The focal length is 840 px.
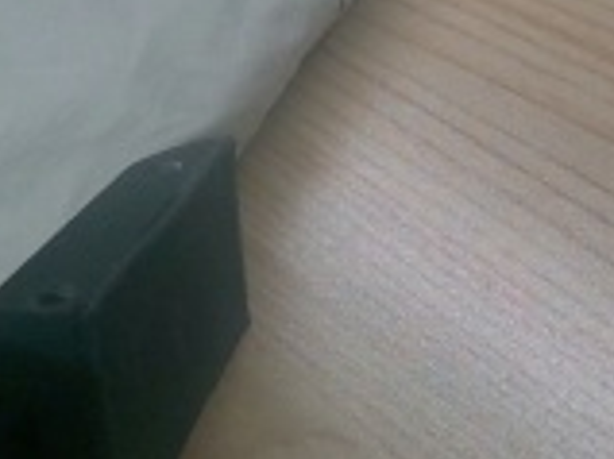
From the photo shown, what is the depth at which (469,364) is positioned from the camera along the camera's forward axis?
101 millimetres

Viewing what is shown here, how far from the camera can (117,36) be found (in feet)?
0.37

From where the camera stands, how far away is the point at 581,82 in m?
0.11

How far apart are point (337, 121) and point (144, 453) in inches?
2.30

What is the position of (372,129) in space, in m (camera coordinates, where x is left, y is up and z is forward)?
(-0.009, 0.014, 0.116)

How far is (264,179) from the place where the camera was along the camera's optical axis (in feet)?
0.38

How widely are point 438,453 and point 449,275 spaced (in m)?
0.02

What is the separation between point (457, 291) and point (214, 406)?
0.103 feet

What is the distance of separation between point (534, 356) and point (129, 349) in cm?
5.1

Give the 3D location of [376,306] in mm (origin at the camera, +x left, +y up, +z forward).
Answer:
(-9, -9, 106)

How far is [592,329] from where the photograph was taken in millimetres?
99

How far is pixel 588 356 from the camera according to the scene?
0.10 metres

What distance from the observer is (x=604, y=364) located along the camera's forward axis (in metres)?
0.10

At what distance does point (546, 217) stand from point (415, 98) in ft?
0.08

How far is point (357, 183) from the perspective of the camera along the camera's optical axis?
0.371ft

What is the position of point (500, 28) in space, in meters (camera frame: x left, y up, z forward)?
(-0.028, 0.029, 0.119)

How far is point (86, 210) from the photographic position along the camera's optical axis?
77mm
